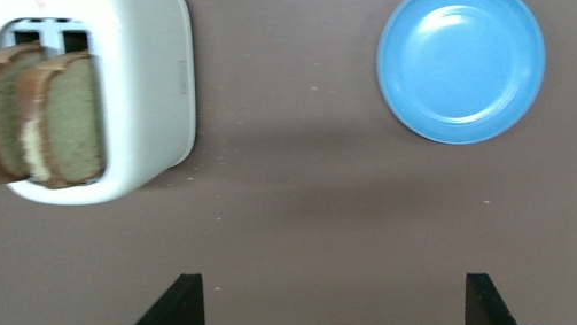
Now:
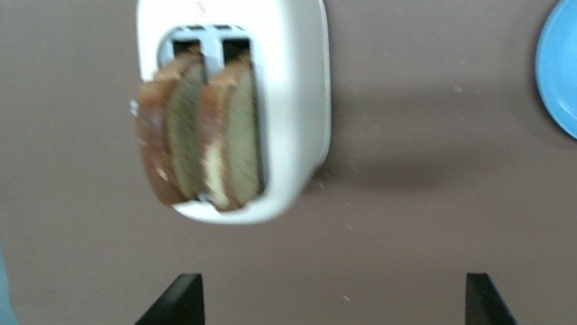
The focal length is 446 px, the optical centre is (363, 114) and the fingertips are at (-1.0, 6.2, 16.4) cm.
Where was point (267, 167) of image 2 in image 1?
[107, 150]
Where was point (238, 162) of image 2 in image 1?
[66, 141]
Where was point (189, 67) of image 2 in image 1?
[23, 54]
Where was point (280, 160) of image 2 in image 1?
[119, 144]
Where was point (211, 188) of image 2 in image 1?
[31, 163]
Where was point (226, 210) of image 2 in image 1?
[53, 187]
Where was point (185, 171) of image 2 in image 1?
[9, 149]
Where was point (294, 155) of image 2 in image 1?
[135, 140]
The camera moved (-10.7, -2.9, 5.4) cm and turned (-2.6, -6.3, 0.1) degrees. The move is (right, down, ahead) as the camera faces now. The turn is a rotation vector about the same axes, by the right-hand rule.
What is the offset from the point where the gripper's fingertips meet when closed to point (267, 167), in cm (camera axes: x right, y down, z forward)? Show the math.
In image 1: (107, 150)
Lens distortion: small
Without the rotation = (107, 150) rotated by (2.6, 6.3, -0.1) degrees = (169, 129)
Parallax in x = 169 - 267 = -98 px
Pixels from centre = 169 - 363 = -194 px
Depth = (focal length × move right - pixels from centre × move ahead) / parallax = (446 × (-10.7) - (-194) × 5.4) / (-98) = (-4772.2 - (-1047.6)) / (-98) = -3724.6 / (-98) = 38.0 cm
Right of the camera = (x - centre x) × depth / focal length = (267 - 363) × 38.0 / 446 = -8.2 cm
Down from the camera = (y - centre y) × depth / focal length = (167 - 114) × 38.0 / 446 = 4.5 cm
Offset = (right, down, depth) - fingertips = (-8.2, 4.5, 38.0) - (-1.0, 6.2, 16.4) = (-7.2, -1.7, 21.6) cm
Between the fingers? no
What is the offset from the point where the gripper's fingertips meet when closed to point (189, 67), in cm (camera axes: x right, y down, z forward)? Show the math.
In image 1: (23, 54)
Lens distortion: small
Without the rotation = (23, 54) rotated by (2.6, 6.3, -0.1) degrees = (93, 39)
Parallax in x = 93 - 189 = -96 px
Pixels from centre = 93 - 363 = -270 px
Depth = (focal length × move right - pixels from centre × move ahead) / parallax = (446 × (-10.7) - (-270) × 5.4) / (-96) = (-4772.2 - (-1458)) / (-96) = -3314.2 / (-96) = 34.5 cm
Right of the camera = (x - centre x) × depth / focal length = (189 - 363) × 34.5 / 446 = -13.5 cm
Down from the camera = (y - centre y) × depth / focal length = (67 - 114) × 34.5 / 446 = -3.6 cm
Offset = (right, down, depth) - fingertips = (-13.5, -3.6, 34.5) - (-1.0, 6.2, 16.4) = (-12.5, -9.8, 18.1) cm
Between the fingers? no
